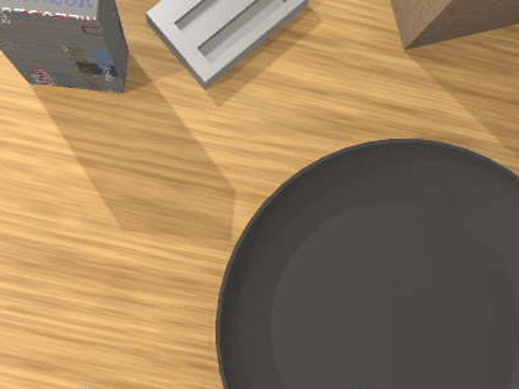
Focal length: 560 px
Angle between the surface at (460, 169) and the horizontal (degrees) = 36
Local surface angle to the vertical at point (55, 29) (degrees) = 0
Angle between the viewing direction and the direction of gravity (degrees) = 11
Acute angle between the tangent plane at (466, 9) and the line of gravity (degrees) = 0
